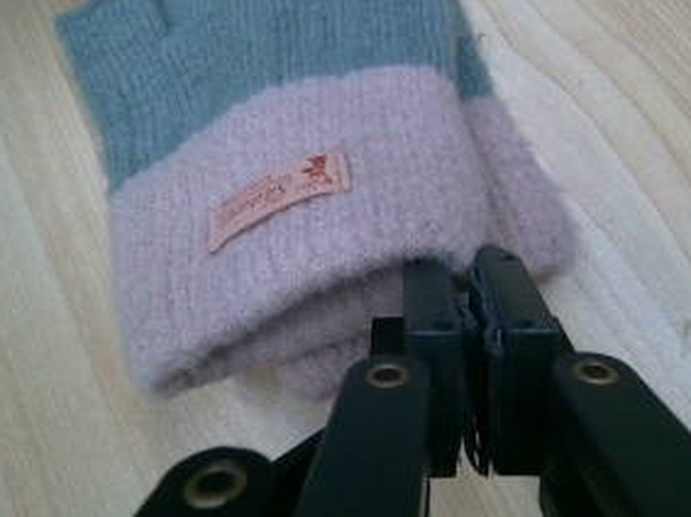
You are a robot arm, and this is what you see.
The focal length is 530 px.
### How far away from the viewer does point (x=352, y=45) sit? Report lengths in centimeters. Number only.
14.3

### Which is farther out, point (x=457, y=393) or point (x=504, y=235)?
point (x=504, y=235)

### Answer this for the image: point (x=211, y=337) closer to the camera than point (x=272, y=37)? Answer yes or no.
Yes.

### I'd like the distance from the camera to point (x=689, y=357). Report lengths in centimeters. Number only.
12.6

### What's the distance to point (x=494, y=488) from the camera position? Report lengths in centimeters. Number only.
12.5

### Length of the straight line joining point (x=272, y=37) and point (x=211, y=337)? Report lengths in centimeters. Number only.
8.4

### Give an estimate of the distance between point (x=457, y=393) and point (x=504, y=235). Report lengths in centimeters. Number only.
6.0

